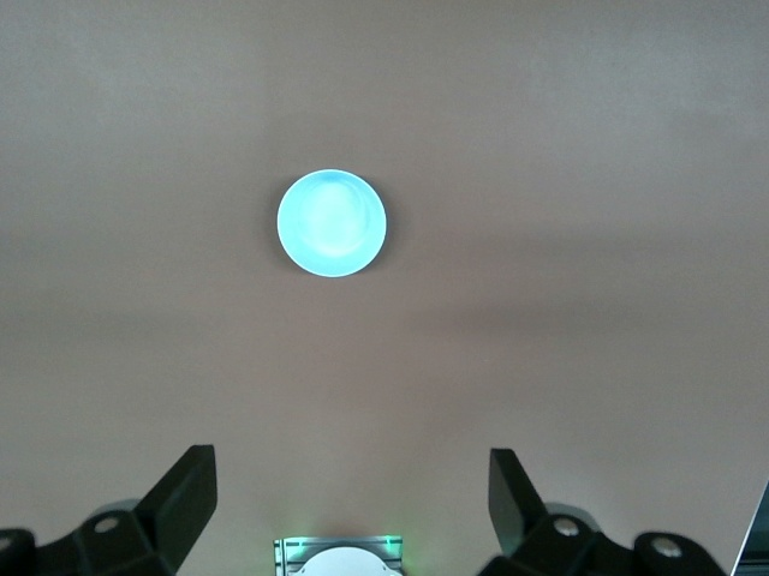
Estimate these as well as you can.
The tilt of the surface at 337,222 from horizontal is 1 degree.
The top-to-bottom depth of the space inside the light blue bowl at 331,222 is 4 cm.
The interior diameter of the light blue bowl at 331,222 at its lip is 11 cm.
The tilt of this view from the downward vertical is 18 degrees.
